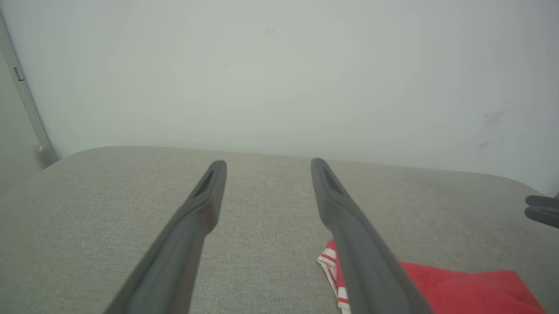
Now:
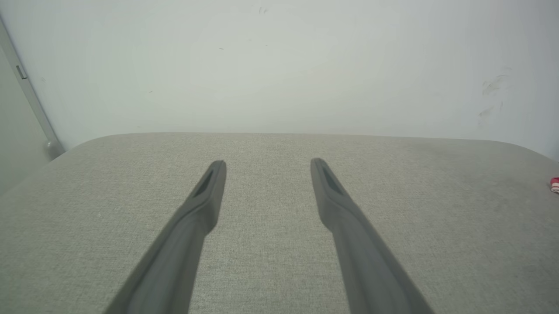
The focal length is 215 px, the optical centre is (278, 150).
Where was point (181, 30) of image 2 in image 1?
[187, 46]
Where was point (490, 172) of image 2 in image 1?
[491, 213]
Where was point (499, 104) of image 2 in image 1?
[498, 137]
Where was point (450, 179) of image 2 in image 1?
[451, 220]
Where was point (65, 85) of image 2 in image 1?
[64, 90]
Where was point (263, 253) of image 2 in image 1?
[256, 301]
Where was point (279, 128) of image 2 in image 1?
[278, 148]
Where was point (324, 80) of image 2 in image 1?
[327, 104]
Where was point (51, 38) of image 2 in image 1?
[54, 43]
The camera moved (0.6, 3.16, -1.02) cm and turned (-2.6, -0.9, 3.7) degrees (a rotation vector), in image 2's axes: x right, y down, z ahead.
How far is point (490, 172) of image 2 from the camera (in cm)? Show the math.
Same point in image 1: (491, 213)
Lens distortion: too large to triangulate
Depth: about 37.6 cm
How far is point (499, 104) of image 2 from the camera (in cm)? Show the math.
Same point in image 1: (498, 137)
Lens distortion: too large to triangulate
Depth: about 68.3 cm
